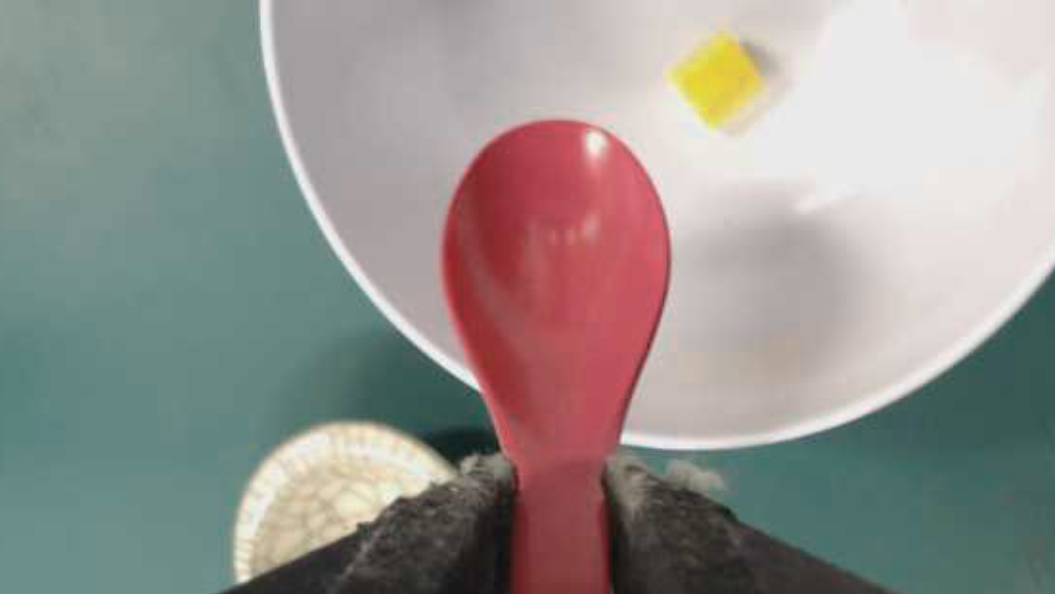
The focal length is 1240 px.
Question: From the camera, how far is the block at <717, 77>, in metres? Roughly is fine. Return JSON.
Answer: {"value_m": 0.27}

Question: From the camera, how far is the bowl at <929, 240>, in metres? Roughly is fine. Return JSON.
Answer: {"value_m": 0.25}

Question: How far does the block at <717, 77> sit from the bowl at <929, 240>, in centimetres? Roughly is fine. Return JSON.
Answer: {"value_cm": 6}

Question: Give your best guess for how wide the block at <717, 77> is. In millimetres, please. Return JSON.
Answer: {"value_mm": 16}

